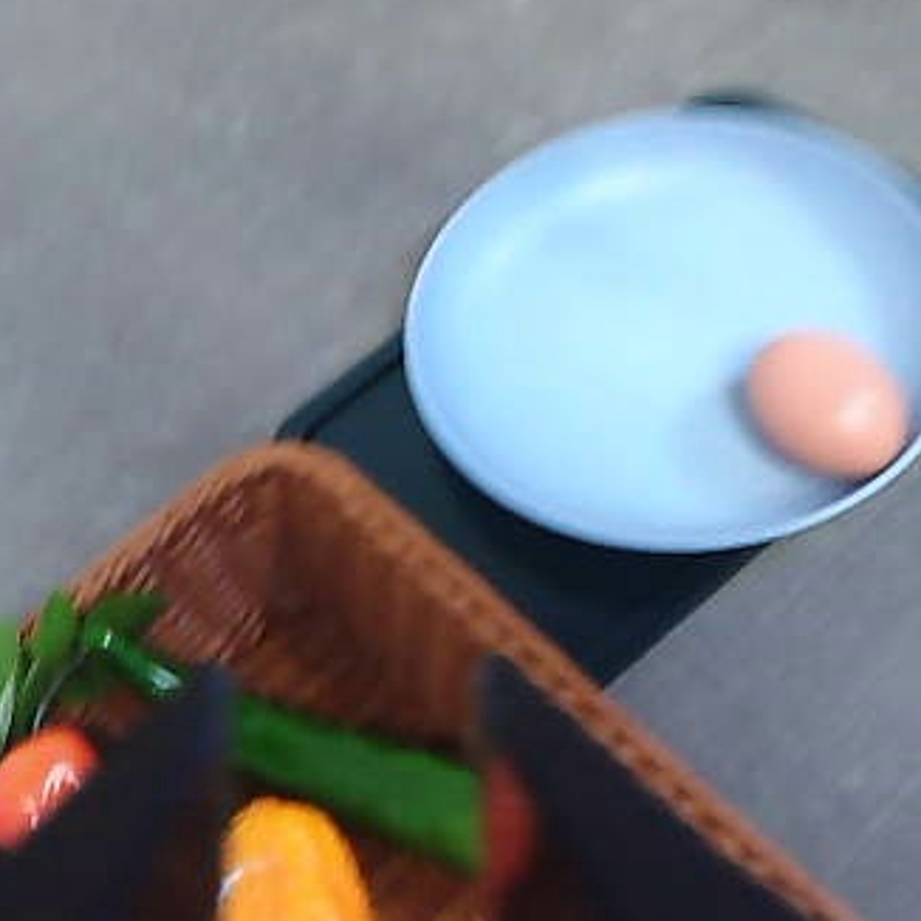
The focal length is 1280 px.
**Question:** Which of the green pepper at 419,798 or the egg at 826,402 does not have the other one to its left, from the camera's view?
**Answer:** the green pepper

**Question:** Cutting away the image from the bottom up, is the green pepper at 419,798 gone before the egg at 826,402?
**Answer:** yes

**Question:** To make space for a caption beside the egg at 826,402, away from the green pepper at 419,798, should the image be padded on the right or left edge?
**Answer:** right

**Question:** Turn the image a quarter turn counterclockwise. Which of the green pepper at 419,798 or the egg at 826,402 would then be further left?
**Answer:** the egg

